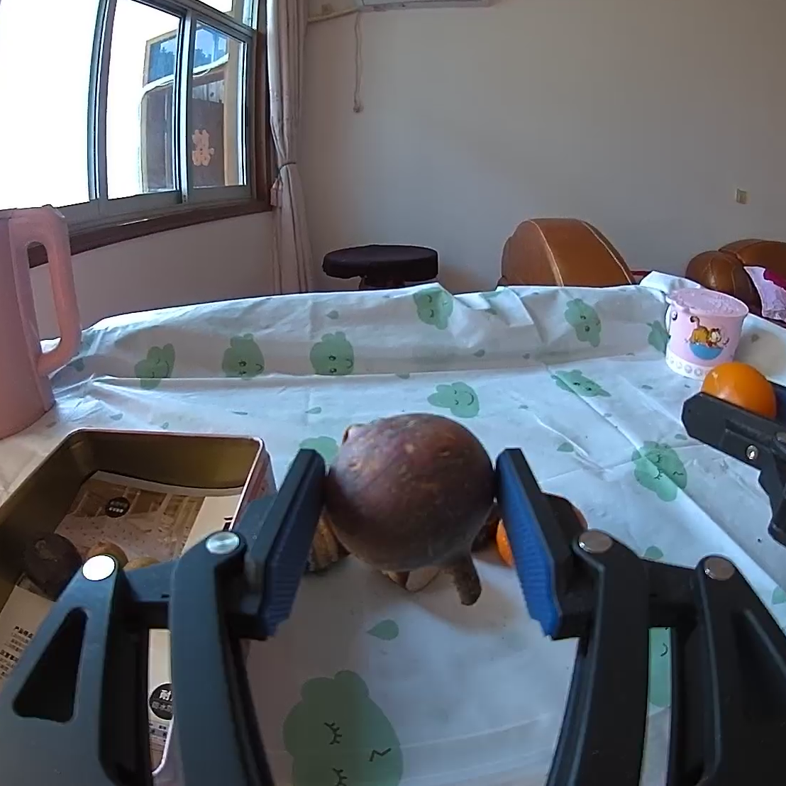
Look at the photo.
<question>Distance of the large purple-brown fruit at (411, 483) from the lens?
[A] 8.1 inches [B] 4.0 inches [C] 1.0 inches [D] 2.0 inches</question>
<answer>[B]</answer>
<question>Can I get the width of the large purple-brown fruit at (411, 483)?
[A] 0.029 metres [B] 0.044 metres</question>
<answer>[B]</answer>
